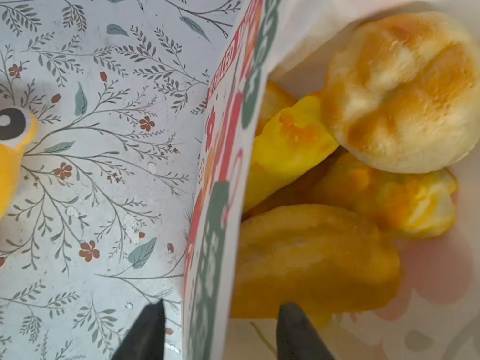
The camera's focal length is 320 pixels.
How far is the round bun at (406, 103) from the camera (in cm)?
14.2
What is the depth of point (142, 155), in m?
0.32
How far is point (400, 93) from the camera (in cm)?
14.4
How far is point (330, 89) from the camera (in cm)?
16.8
